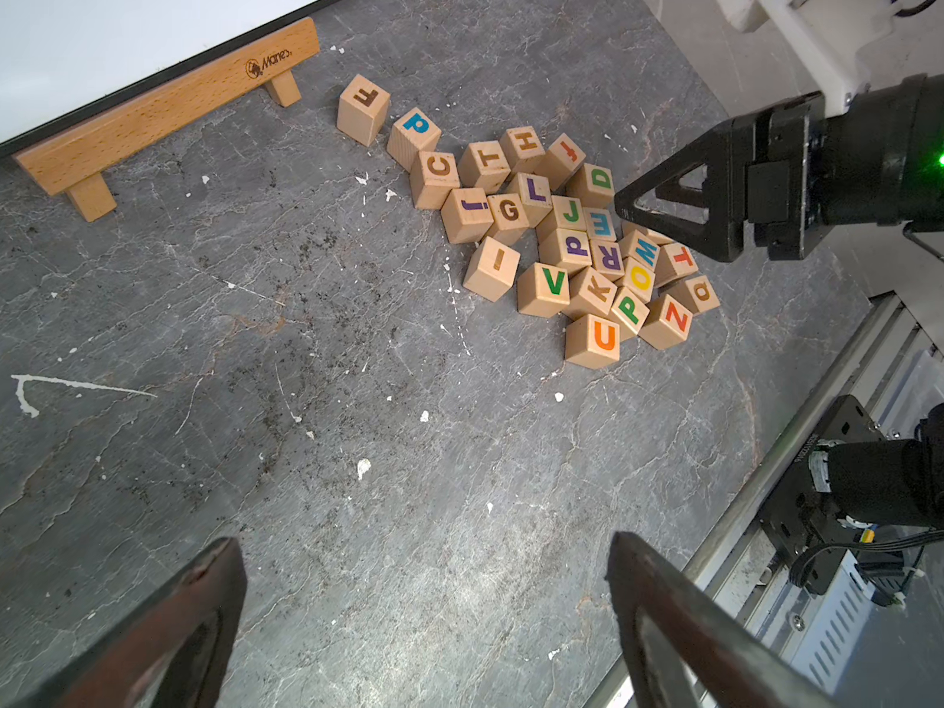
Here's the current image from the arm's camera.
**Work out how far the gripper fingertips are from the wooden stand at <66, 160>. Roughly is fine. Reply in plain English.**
The gap between the jaw tips and the wooden stand at <66, 160> is about 0.25 metres.

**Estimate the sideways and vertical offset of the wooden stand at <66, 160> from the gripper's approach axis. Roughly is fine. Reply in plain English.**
The sideways and vertical offset from the gripper's axis to the wooden stand at <66, 160> is 0.18 metres to the left and 0.07 metres up.

